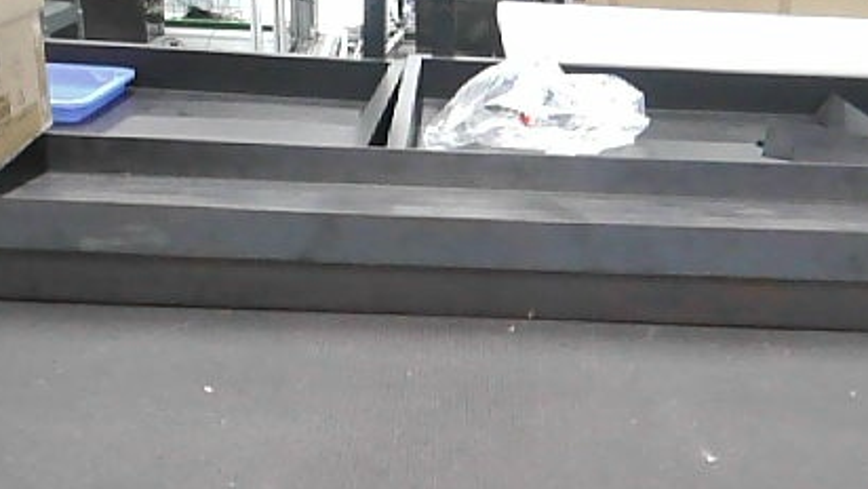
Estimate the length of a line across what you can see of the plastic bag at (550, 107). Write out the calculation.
True size: about 26.9 cm
Edge pixels: (447, 103), (642, 112)
Size in pixels = sqrt((642 - 447)^2 + (112 - 103)^2) = 195 px
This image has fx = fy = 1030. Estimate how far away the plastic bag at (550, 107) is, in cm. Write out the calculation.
Distance from the camera = focal length * true size / size in pixels = 1030 * 26.9 / 195 = 142.1 cm
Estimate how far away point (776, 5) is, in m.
3.139
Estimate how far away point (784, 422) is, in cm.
65.1
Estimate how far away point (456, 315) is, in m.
0.765
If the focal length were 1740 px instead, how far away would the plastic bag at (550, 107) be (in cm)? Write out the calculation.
Distance from the camera = focal length * true size / size in pixels = 1740 * 26.9 / 195 = 240.0 cm
